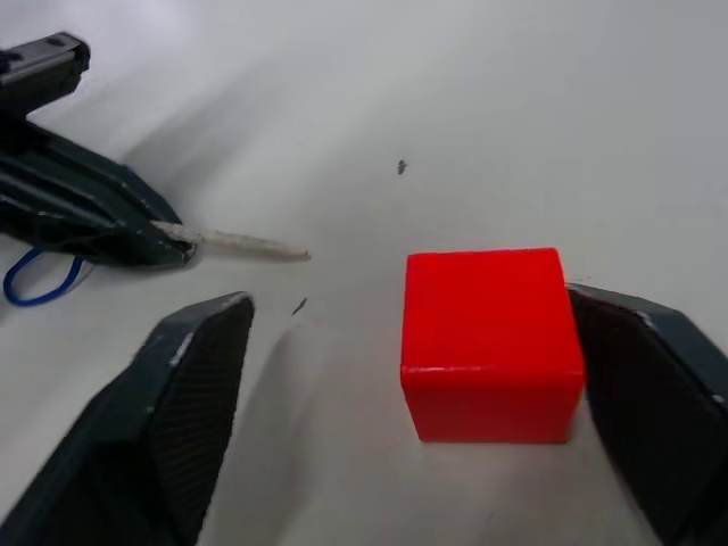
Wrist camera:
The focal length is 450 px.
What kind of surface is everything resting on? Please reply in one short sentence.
Everything is on a plain, pale grey or whitish surface with a few dark marks.

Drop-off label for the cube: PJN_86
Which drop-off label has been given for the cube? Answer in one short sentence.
The drop-off label for the cube is PJN_86.

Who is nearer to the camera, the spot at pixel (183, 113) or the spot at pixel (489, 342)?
the spot at pixel (489, 342)

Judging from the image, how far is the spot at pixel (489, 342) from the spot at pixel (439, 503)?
4cm

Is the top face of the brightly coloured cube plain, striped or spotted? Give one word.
Plain

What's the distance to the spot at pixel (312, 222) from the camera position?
14cm

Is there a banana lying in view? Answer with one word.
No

